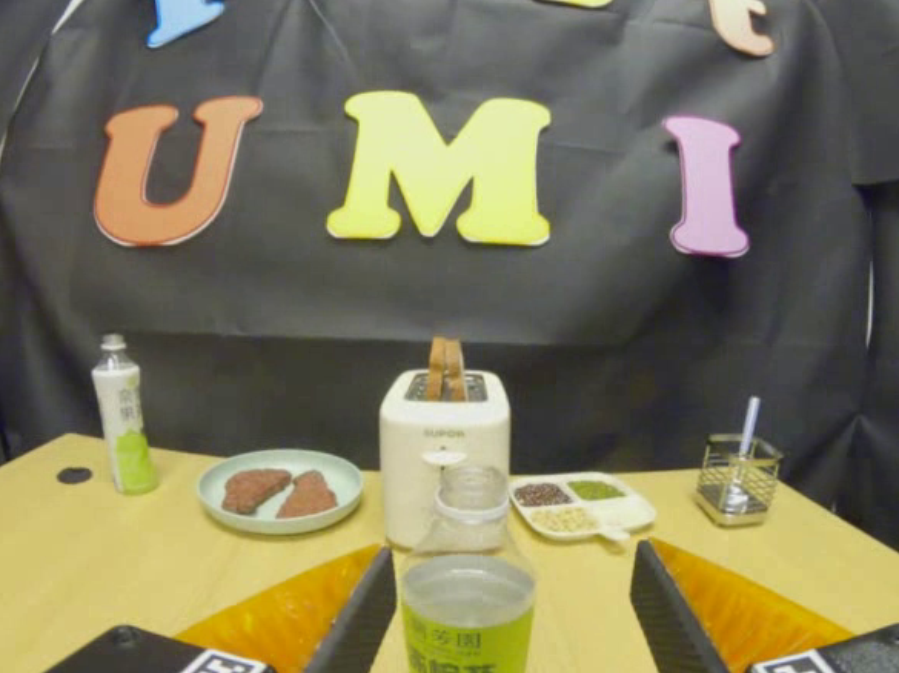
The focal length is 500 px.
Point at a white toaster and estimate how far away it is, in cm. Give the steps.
Location: (435, 434)
Endpoints: (380, 458), (507, 458)
Span in pixels = 507 - 380 = 127 px
Real span ≈ 11.9 cm
Distance = focal length × real span / span in pixels = 500 × 11.9 / 127 = 46.9 cm
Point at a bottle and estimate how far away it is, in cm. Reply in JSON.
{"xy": [114, 375], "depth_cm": 42.0}
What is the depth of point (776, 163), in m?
0.82
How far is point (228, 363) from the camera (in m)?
0.67
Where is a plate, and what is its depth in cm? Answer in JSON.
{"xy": [292, 460], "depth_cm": 60.2}
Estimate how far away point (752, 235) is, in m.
0.83
